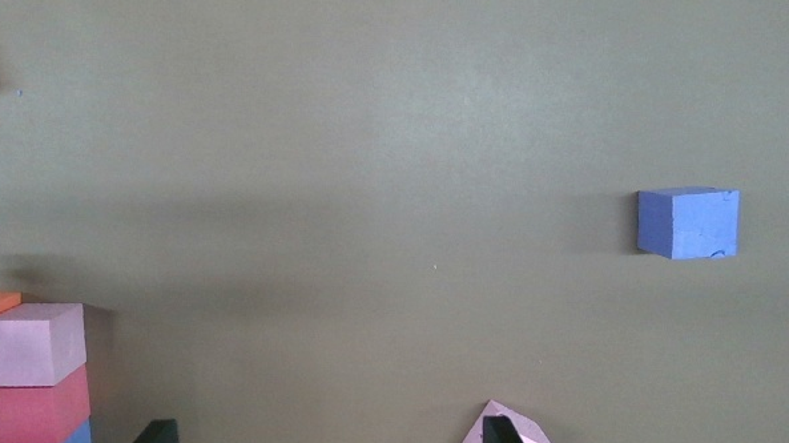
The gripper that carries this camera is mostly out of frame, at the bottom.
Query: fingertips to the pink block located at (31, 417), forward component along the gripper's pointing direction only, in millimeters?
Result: 298
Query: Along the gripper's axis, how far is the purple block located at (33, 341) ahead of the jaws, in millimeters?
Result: 295
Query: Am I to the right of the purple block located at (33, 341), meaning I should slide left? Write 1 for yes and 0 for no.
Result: 1
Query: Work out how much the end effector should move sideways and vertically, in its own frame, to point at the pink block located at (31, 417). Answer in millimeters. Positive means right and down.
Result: (-297, 143)
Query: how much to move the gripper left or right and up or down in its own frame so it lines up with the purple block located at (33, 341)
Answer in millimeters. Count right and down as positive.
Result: (-287, 70)
